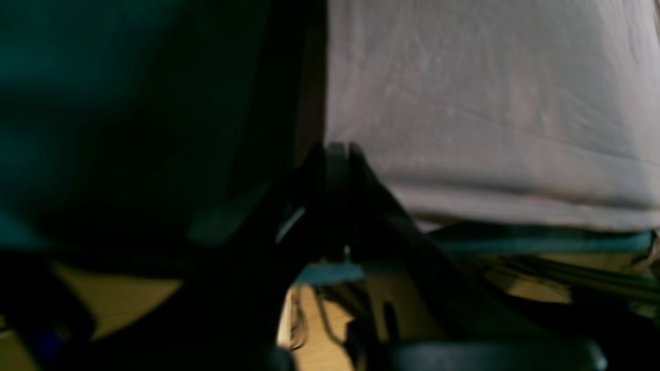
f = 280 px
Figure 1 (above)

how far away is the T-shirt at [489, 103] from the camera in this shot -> 191 mm
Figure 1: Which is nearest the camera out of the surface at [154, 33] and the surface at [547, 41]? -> The surface at [154, 33]
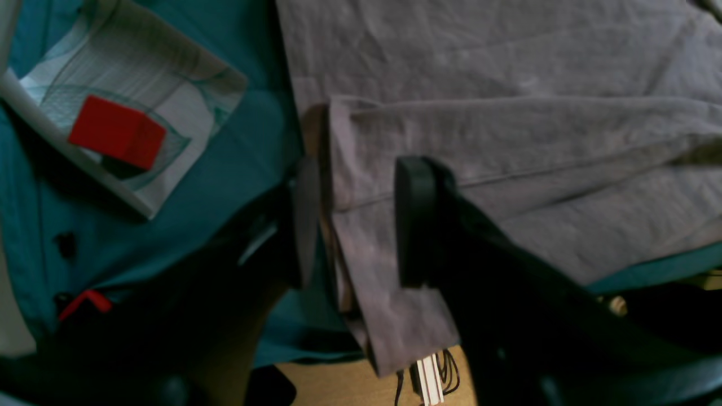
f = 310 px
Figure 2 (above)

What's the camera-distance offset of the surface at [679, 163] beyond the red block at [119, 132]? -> 66 mm
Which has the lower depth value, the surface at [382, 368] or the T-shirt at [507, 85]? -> The surface at [382, 368]
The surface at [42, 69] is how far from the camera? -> 192 mm
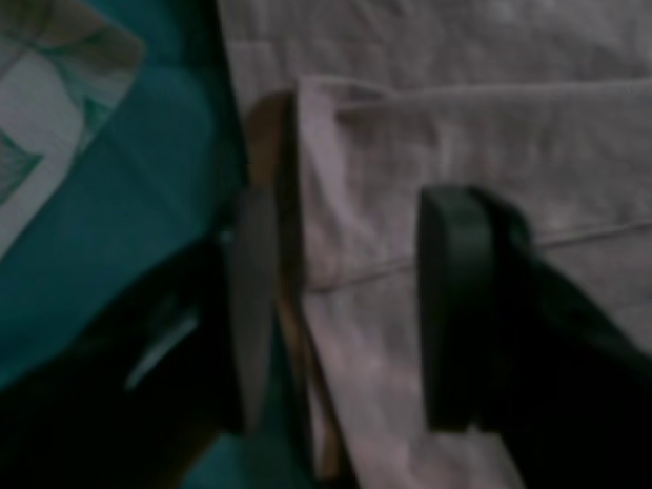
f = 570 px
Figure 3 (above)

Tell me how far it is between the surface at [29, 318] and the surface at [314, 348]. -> 100 mm
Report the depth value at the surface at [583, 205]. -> 216 mm
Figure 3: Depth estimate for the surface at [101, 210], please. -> 212 mm
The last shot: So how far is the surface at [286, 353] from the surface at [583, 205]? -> 126 mm
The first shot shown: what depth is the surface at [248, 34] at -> 135 mm
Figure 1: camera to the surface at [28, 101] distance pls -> 104 mm
